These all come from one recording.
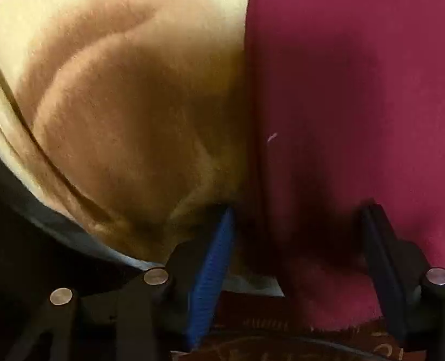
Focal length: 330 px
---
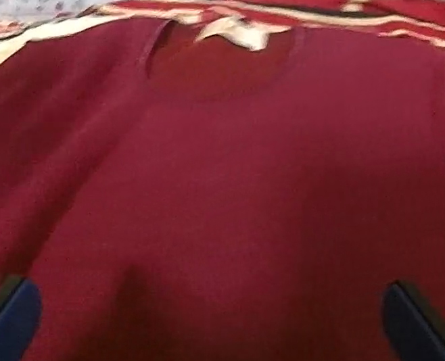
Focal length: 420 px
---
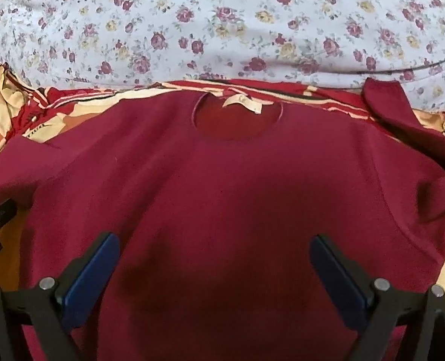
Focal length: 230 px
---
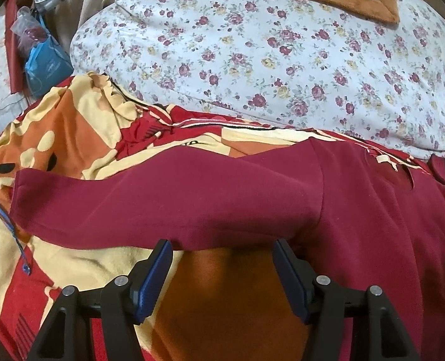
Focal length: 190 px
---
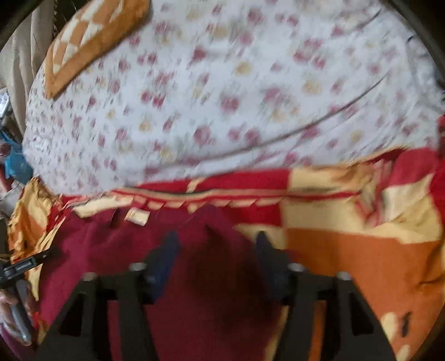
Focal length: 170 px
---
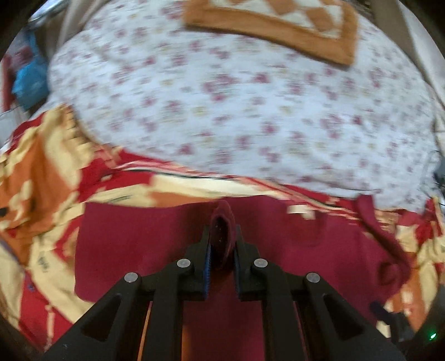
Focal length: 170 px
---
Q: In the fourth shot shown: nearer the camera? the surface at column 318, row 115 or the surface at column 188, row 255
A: surface at column 188, row 255
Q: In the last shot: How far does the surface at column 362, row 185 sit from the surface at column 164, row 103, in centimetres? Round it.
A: 50
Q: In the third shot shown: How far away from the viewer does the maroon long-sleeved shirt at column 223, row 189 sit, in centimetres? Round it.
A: 19
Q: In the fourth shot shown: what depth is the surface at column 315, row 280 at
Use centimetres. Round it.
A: 7
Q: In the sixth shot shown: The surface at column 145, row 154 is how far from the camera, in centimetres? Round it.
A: 35
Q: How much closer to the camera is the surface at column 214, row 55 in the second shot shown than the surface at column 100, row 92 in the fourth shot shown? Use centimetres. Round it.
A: 6
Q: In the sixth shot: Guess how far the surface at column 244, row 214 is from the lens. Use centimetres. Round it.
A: 27
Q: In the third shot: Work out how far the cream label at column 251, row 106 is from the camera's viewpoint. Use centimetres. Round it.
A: 27
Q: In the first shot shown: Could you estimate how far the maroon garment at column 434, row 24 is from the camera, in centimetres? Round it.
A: 10
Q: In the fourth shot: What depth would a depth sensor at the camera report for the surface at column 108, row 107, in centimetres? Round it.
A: 33
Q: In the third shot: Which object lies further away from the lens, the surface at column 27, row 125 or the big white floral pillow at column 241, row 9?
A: surface at column 27, row 125
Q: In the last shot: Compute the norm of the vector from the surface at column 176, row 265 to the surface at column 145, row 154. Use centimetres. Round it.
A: 34
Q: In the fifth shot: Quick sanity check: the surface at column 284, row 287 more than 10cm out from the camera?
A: No.
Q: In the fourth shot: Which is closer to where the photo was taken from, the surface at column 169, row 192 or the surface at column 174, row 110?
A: surface at column 169, row 192
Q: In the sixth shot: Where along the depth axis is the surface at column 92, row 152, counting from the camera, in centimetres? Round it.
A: 32
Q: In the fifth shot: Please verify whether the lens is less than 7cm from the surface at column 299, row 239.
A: No.
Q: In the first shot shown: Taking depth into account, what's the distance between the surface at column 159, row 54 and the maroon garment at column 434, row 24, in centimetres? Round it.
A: 11
